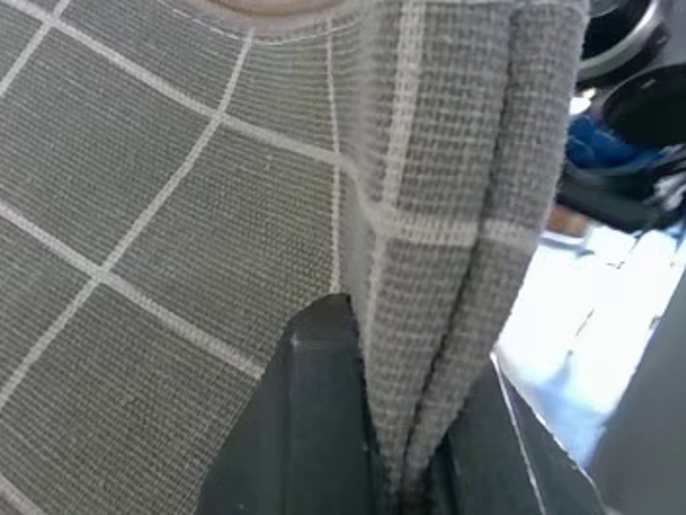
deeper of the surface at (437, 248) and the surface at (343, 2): surface at (343, 2)
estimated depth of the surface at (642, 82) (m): 0.367
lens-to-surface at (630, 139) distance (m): 0.396
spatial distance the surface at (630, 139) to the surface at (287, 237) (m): 0.331
